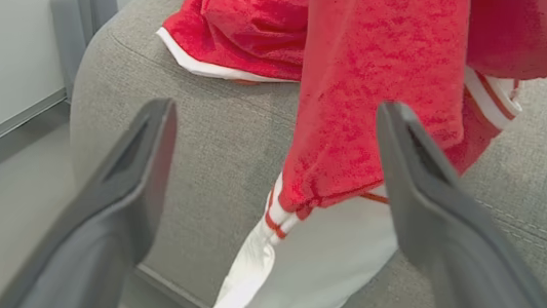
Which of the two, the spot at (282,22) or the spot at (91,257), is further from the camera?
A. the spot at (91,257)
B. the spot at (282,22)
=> B
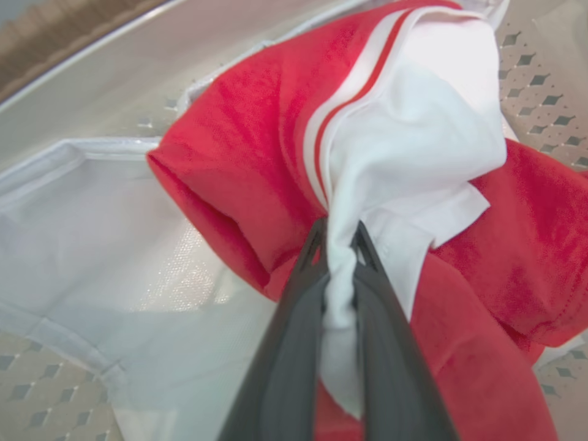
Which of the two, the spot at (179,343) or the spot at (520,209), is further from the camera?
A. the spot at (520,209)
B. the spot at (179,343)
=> B
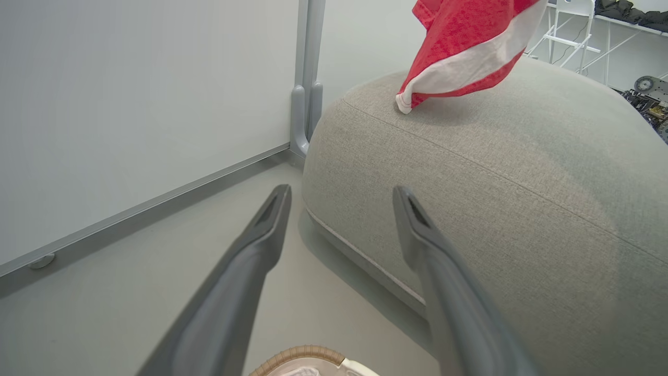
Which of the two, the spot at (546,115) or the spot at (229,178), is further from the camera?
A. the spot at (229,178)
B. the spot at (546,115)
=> A
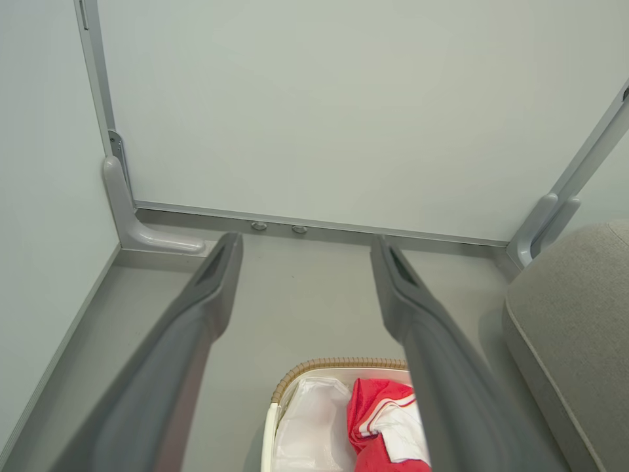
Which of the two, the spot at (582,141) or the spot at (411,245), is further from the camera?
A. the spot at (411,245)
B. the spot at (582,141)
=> A
